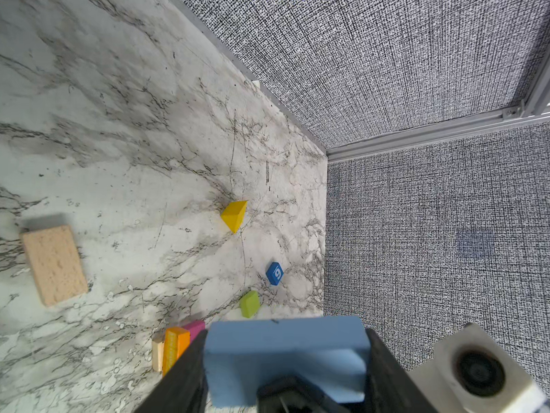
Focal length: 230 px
Give the depth of point (68, 296) relative to the camera. Answer: ~0.204 m
What is the direct line distance between point (68, 296) and point (73, 115)? Answer: ~0.157 m
How far does point (429, 88) lie from the point of view of this shot? Answer: ~0.496 m
Which has the larger distance to the camera, point (165, 347) or point (354, 387)? Answer: point (165, 347)
Checking: how far is point (516, 223) from my camera right now? Answer: ~0.488 m
